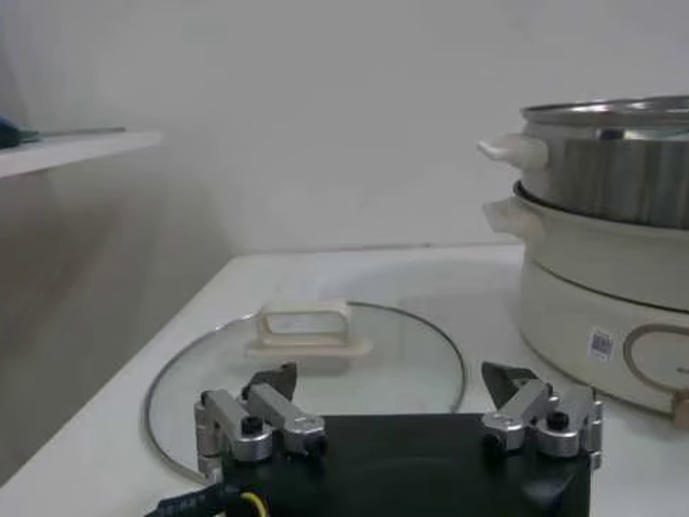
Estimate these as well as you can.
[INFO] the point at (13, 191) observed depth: 79 cm
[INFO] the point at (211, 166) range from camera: 75 cm
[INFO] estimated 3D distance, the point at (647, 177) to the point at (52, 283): 90 cm
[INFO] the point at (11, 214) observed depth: 80 cm
